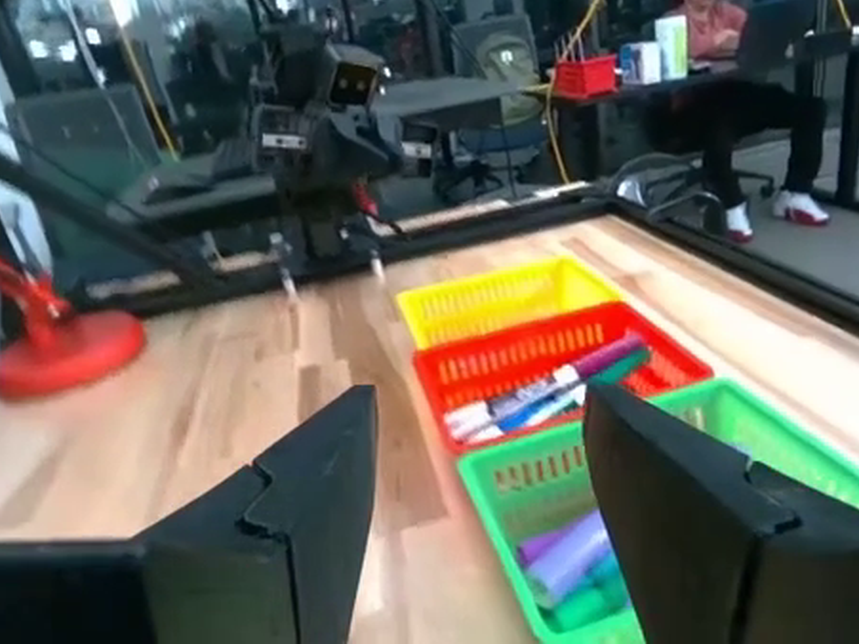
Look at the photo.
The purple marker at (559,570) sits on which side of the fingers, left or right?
right

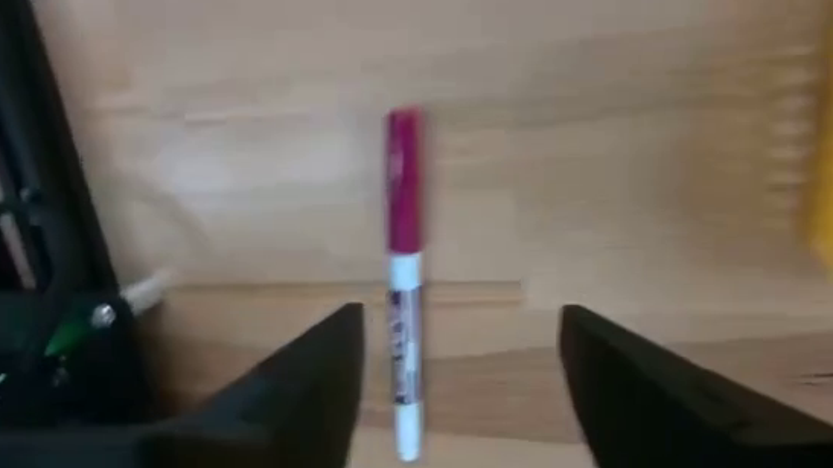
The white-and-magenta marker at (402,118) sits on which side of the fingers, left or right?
left

